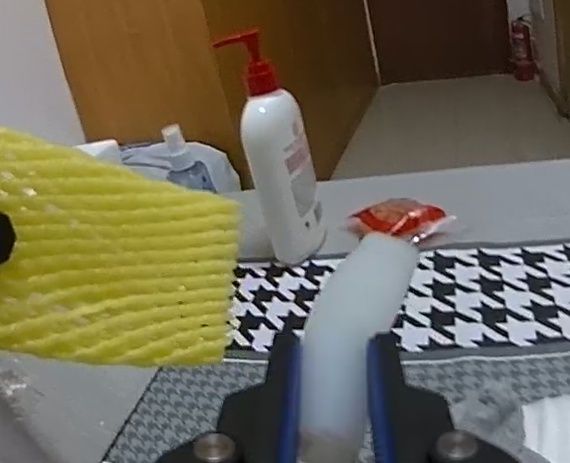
What's the distance to the spot at (120, 281) from the camera position in m? Answer in JSON.
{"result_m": 0.18}
Quick one: depth of the spot at (488, 315) in m? Answer in JSON.
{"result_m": 0.33}
What distance separates the spot at (183, 101) from the camera in m? Answer in JSON.
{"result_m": 1.57}
Give me the depth of the spot at (551, 75). Report lengths in m. Answer in JSON.
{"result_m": 2.69}
Under 2.2m from the camera, the spot at (416, 36)? Answer in JSON.
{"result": false}
